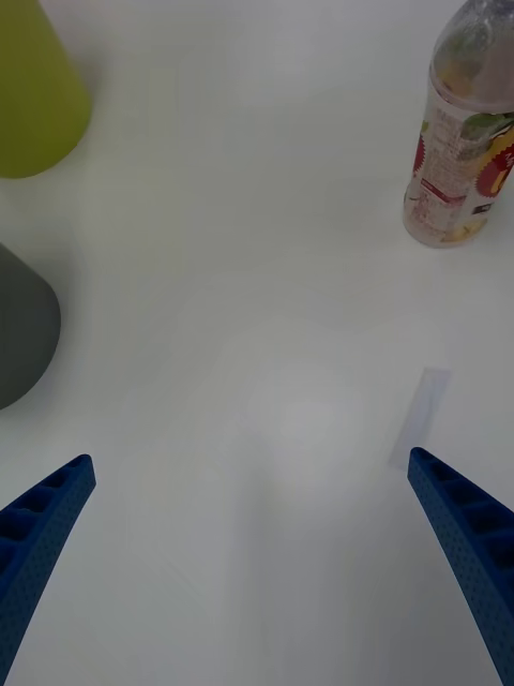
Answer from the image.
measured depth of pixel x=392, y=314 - 353 mm.
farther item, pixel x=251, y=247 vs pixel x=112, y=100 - Pixel x=112, y=100.
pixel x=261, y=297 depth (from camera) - 383 mm.
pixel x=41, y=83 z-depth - 418 mm.
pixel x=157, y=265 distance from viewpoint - 417 mm.
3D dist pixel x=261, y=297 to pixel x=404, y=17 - 338 mm.
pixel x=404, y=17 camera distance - 436 mm.
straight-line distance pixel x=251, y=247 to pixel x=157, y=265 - 95 mm.
